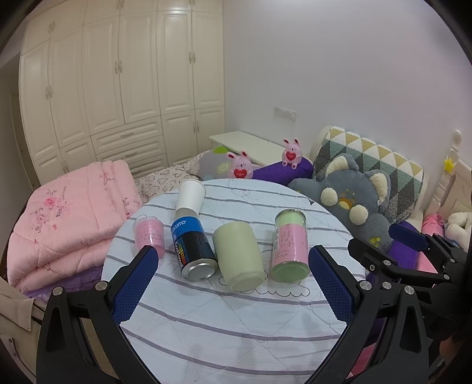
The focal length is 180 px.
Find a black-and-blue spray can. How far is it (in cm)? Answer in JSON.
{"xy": [193, 248], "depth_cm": 28.3}
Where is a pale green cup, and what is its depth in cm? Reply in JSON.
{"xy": [238, 256], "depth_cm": 27.1}
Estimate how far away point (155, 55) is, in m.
1.306
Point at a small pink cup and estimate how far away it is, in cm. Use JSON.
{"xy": [148, 234], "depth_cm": 31.0}
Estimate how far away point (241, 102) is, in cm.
176.7
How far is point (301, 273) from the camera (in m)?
0.263
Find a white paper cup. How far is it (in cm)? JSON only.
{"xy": [190, 196], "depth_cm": 41.2}
